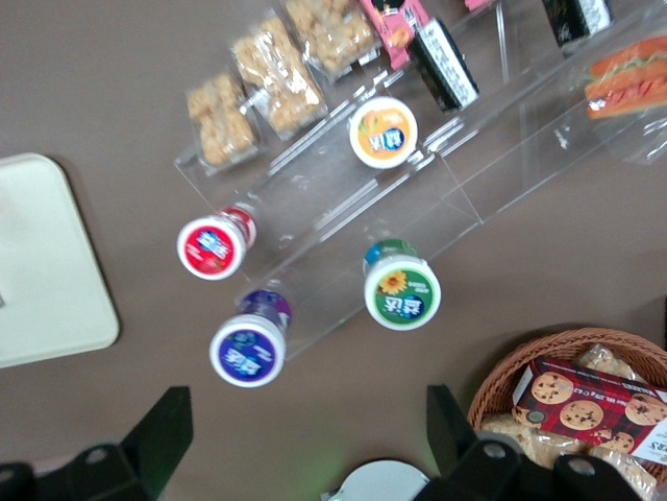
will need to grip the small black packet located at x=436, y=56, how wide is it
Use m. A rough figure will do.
about 0.04 metres
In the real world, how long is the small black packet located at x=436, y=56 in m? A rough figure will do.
about 0.07 metres
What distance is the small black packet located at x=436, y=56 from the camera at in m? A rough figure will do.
about 0.33 metres
